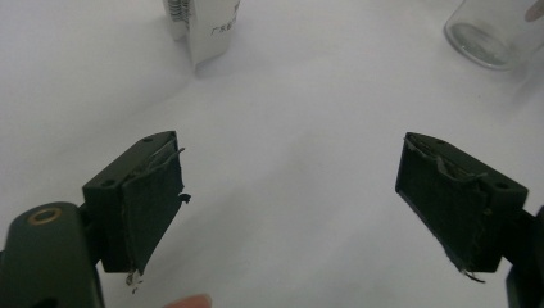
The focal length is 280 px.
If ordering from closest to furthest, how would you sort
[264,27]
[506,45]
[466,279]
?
[466,279], [264,27], [506,45]

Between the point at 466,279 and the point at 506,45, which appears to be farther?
the point at 506,45

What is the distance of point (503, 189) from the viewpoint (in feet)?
0.216

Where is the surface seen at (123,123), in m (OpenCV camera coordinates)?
(-0.080, -0.017, 0.151)

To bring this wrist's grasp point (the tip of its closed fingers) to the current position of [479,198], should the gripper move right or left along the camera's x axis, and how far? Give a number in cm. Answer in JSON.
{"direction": "right", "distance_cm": 4.2}

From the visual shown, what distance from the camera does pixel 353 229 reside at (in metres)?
0.148

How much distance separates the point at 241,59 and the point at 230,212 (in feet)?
0.365

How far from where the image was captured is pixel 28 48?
0.162 meters

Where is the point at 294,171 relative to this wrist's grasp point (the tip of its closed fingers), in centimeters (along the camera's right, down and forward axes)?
(0.3, 0.8, 4.7)

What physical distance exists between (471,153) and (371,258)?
121 mm

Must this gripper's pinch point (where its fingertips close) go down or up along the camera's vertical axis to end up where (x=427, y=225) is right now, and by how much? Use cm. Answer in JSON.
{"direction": "down", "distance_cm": 2.1}

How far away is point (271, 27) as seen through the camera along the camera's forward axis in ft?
0.728

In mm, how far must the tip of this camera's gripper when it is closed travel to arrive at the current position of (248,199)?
45

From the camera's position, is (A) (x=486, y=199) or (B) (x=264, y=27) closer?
(A) (x=486, y=199)

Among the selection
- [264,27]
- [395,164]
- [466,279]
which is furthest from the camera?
[264,27]

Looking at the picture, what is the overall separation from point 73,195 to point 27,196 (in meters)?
0.018

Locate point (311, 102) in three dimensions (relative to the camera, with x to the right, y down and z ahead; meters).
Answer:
(0.027, -0.036, 0.189)

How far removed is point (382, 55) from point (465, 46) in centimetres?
9.3

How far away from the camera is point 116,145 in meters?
0.143

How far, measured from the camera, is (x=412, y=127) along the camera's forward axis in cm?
19.8

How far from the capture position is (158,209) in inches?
3.33

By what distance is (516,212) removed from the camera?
6.7 cm

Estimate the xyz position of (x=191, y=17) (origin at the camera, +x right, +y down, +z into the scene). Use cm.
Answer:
(-4.4, -7.6, 15.3)

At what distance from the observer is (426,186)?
0.088 metres

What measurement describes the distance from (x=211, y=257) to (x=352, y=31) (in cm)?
21.8

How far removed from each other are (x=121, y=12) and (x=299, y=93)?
0.451ft
